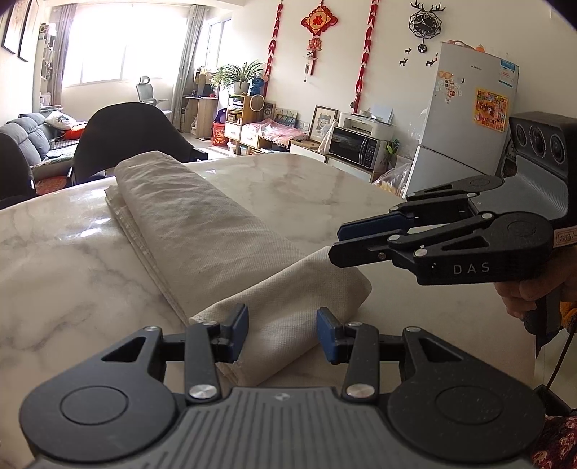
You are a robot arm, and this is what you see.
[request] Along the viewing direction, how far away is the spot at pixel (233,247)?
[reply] 8.3 inches
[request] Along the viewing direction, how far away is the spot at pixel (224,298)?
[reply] 6.7 inches
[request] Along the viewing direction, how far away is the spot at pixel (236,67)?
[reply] 116.5 inches
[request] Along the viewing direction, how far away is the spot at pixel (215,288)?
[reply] 6.9 inches
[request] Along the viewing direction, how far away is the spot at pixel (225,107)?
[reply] 135.6 inches
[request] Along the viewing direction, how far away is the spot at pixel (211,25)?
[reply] 137.5 inches
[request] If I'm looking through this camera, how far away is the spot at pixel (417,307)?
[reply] 8.7 inches
